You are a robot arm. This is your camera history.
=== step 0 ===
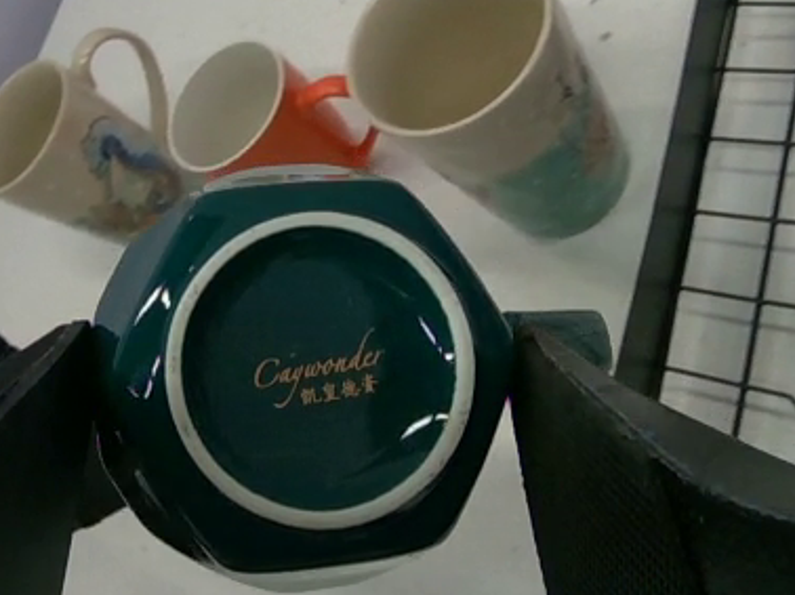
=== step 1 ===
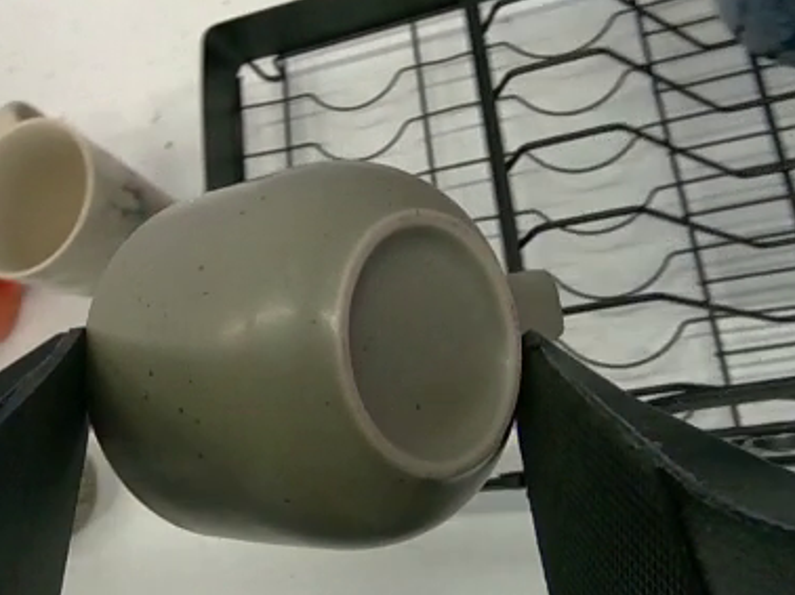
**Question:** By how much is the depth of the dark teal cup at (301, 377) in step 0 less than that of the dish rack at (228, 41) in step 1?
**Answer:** 40.1 cm

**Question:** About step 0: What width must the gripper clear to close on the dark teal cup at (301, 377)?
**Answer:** 6.1 cm

